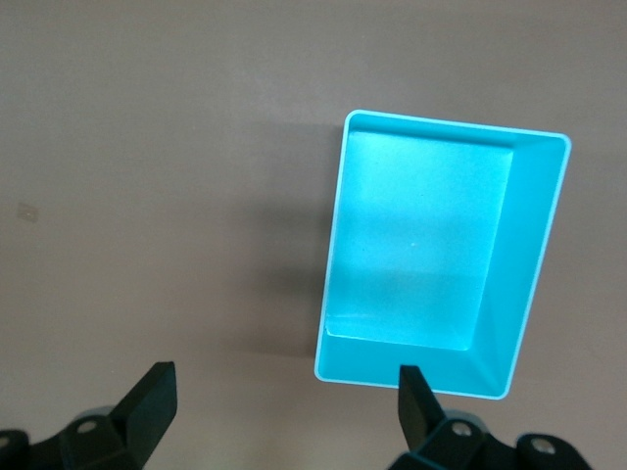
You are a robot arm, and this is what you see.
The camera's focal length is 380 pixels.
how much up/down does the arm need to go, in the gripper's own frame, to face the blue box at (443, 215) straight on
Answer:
up 1.8 in
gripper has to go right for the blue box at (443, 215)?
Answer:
yes
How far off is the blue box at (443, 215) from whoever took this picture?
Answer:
20.1 in
